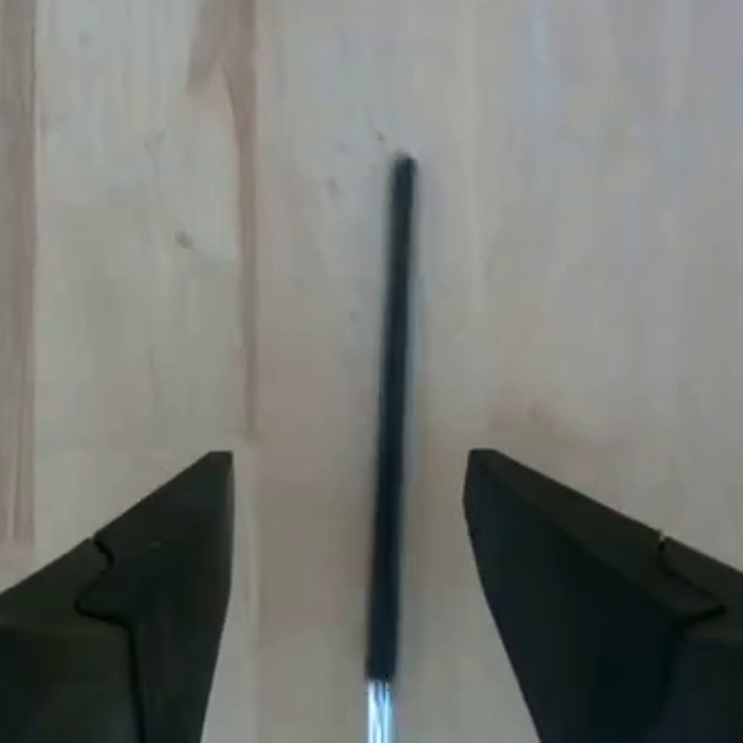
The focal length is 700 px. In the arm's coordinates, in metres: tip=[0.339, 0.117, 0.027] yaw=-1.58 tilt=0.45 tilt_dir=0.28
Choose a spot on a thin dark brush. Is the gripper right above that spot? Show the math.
Thin dark brush: pixel (395, 356)
Going straight down, the gripper lands at: (354, 463)
Gap right in the image ≈ 0.008 m
Gap up in the image ≈ 0.022 m
Image right, in the arm's axes = (cos(yaw), sin(yaw)) = (cos(-1.58), sin(-1.58)) = (-0.009, -1.000)
Image up, in the arm's axes = (-sin(yaw), cos(yaw)) = (1.000, -0.009)
Move = gap right · image right + gap up · image up = 0.008 · (-0.009, -1.000) + 0.022 · (1.000, -0.009) = (0.022, -0.008) m
Target = tip + move = (0.339, 0.117) + (0.022, -0.008) = (0.361, 0.109) m
Length of the move = √(0.022² + (-0.008)²) = 0.023 m
Lined up (within 0.02 m)? 0.023 ≥ 0.02, so no
